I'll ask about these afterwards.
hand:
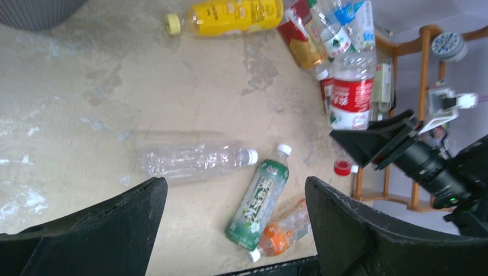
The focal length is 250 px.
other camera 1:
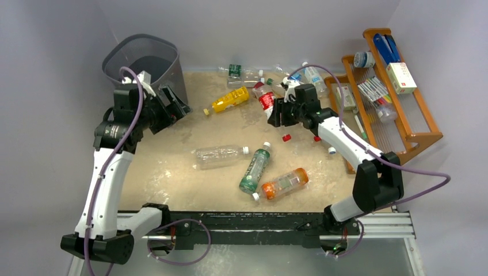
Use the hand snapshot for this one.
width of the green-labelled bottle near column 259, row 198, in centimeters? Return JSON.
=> {"result_cm": 6}
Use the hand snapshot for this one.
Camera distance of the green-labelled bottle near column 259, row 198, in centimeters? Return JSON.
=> {"result_cm": 47}
